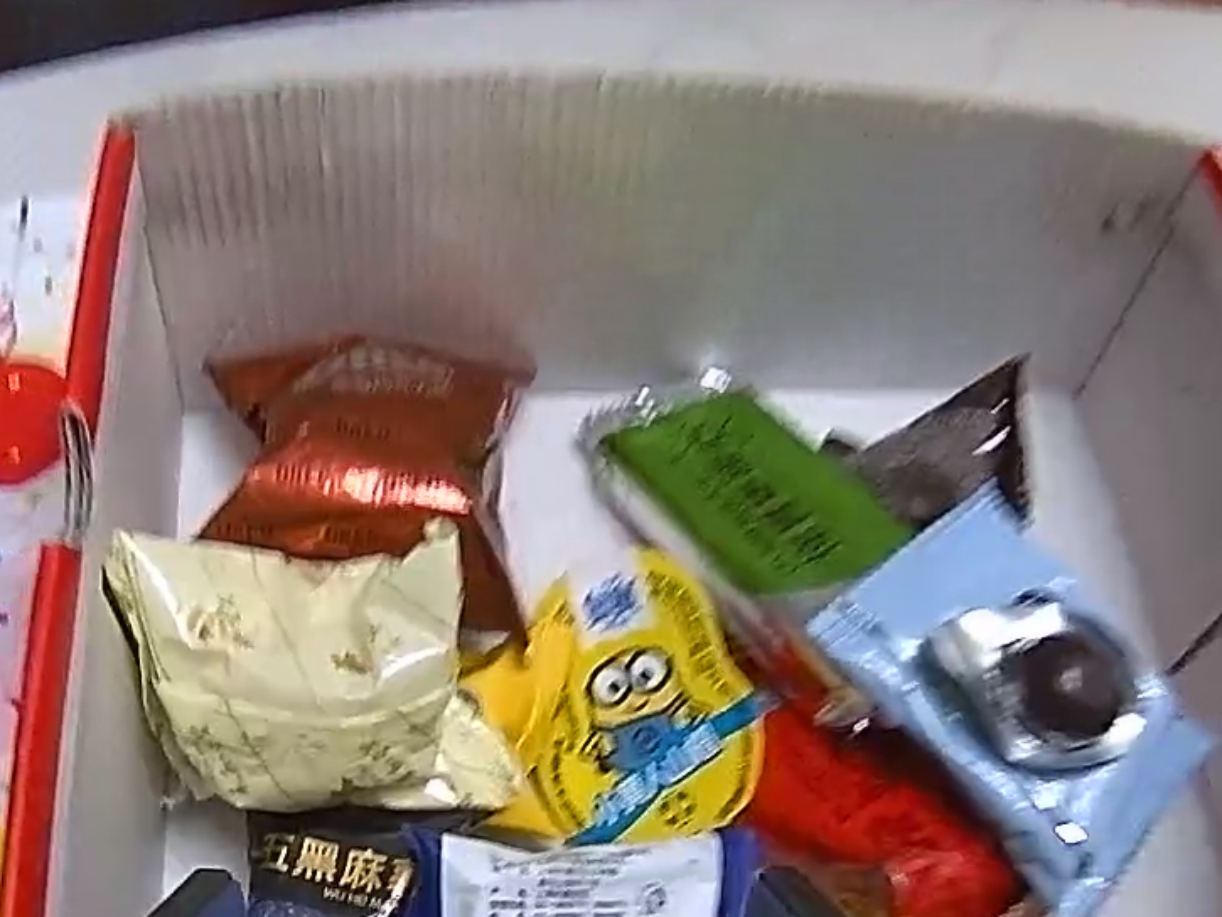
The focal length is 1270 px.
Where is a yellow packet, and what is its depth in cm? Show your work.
Position in the image: (627, 707)
Edges: (491, 718), (748, 679)
Size in pixels = √((748 − 491)² + (718 − 679)²) = 260 px
True size ≈ 5.9 cm
Distance = focal length × true size ÷ size in pixels = 1270 × 5.9 ÷ 260 = 28.8 cm
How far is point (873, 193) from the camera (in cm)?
30.1
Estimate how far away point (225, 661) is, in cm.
24.1
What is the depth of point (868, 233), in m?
0.313
